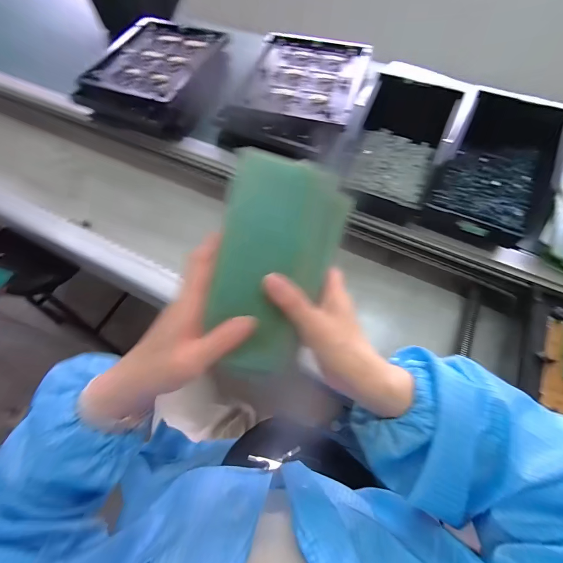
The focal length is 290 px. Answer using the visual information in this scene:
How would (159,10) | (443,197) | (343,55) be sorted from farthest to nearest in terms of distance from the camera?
1. (159,10)
2. (343,55)
3. (443,197)

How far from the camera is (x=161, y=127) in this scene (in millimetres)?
606

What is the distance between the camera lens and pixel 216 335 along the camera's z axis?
0.228m

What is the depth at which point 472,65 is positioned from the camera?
85.5 centimetres

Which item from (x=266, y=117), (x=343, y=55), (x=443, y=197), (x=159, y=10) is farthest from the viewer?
(x=159, y=10)

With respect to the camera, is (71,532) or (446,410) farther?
(71,532)

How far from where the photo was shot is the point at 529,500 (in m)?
0.212

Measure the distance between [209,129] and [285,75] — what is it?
19.4 centimetres

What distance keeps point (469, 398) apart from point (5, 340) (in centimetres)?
143.1

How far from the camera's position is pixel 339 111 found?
21.01 inches

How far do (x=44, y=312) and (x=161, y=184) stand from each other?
0.797 metres

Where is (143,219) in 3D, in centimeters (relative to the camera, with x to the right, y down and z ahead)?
(-36.5, -16.3, 76.5)

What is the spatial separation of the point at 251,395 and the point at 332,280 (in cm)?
47.6

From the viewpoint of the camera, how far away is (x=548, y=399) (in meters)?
0.381

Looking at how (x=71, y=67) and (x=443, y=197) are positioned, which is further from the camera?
(x=71, y=67)

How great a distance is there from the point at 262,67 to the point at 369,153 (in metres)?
0.294

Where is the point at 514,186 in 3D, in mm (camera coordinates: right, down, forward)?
(383, -155, 474)

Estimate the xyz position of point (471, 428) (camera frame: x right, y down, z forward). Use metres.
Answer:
(0.143, 0.110, 0.217)

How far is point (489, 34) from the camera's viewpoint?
31.64 inches

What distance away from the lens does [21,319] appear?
106.7 centimetres

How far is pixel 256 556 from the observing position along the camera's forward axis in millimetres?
227

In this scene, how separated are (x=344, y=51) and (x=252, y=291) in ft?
2.127

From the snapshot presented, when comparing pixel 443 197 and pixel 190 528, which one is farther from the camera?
pixel 443 197
